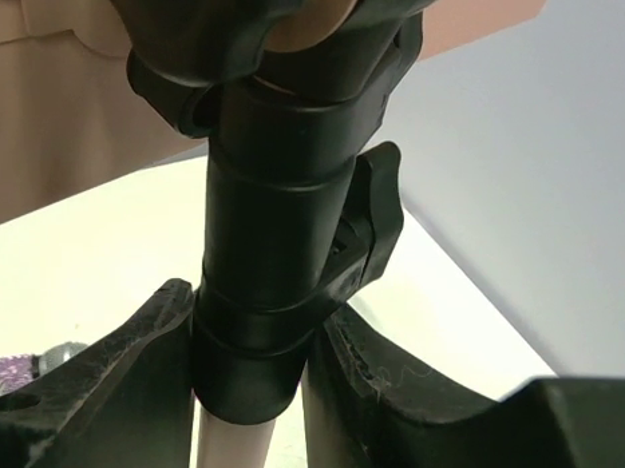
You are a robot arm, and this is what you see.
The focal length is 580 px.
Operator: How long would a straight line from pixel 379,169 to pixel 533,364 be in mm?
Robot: Pixel 379,169 and pixel 533,364 are 612 millimetres apart.
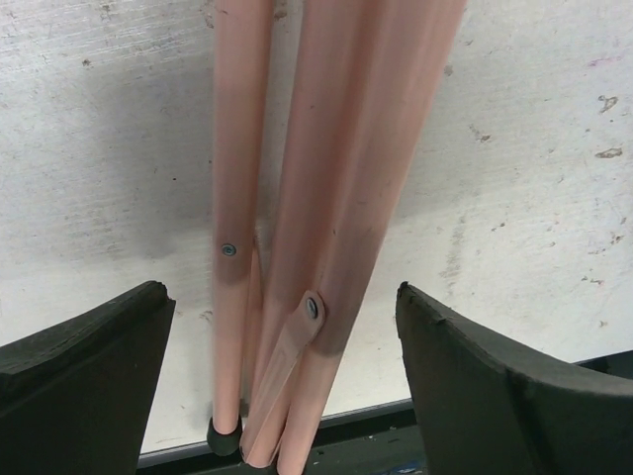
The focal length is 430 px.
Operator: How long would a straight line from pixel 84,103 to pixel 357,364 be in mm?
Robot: Pixel 84,103 and pixel 357,364 are 178 millimetres apart.
